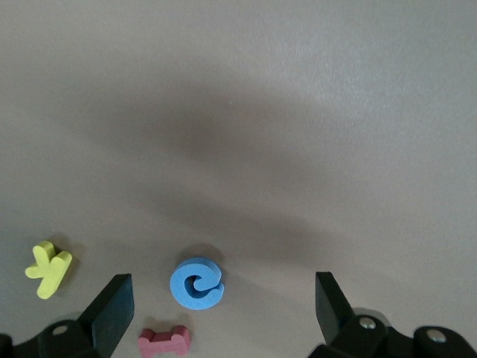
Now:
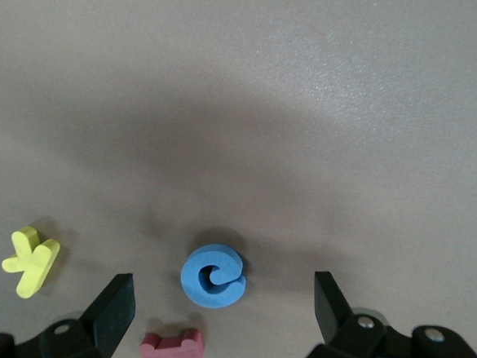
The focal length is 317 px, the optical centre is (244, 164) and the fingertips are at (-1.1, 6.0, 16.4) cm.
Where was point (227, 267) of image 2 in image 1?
[208, 277]
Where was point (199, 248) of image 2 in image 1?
[184, 260]
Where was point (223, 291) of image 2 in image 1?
[205, 296]
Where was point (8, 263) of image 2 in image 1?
[30, 271]
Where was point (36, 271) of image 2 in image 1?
[52, 278]
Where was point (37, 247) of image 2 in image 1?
[54, 258]
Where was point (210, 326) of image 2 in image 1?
[195, 324]
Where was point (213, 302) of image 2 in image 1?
[197, 305]
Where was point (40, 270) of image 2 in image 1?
[56, 277]
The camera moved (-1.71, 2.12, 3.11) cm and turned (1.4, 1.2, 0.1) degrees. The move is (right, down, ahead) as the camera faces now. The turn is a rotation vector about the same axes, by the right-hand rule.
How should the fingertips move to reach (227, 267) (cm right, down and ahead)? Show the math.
Match in image 1: (208, 277)
Lens distortion: small
With the camera's turn undone = (208, 277) rotated by (-1.4, -1.2, -0.1) degrees = (201, 286)
Parallax in x = 201 - 227 = -26 px
Pixels from centre = 201 - 244 = -43 px
Depth = (focal length * move right - pixels from centre * move ahead) / parallax = (317 * (-1.71) - (-43) * 3.11) / (-26) = (-542.07 - (-133.73)) / (-26) = -408.34 / (-26) = 15.7 cm
Right of the camera = (x - centre x) * depth / focal length = (227 - 244) * 15.7 / 317 = -0.8 cm
Down from the camera = (y - centre y) * depth / focal length = (267 - 164) * 15.7 / 317 = 5.1 cm
Offset = (right, down, depth) - fingertips = (-0.8, 5.1, 15.7) - (-1.1, 6.0, 16.4) = (0.3, -0.9, -0.7) cm
Is that point where the fingertips would close? yes
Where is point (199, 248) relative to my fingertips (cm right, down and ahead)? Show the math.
Match in image 1: (184, 260)
Lens distortion: small
With the camera's turn undone = (184, 260) rotated by (-1.4, -1.2, -0.1) degrees = (177, 269)
Parallax in x = 177 - 199 = -22 px
Pixels from centre = 177 - 244 = -67 px
Depth = (focal length * move right - pixels from centre * move ahead) / parallax = (317 * (-1.71) - (-67) * 3.11) / (-22) = (-542.07 - (-208.37)) / (-22) = -333.7 / (-22) = 15.2 cm
Right of the camera = (x - centre x) * depth / focal length = (199 - 244) * 15.2 / 317 = -2.2 cm
Down from the camera = (y - centre y) * depth / focal length = (248 - 164) * 15.2 / 317 = 4.0 cm
Offset = (right, down, depth) - fingertips = (-2.2, 4.0, 15.2) - (-1.1, 6.0, 16.4) = (-1.1, -2.0, -1.2) cm
Is that point where the fingertips would close? no
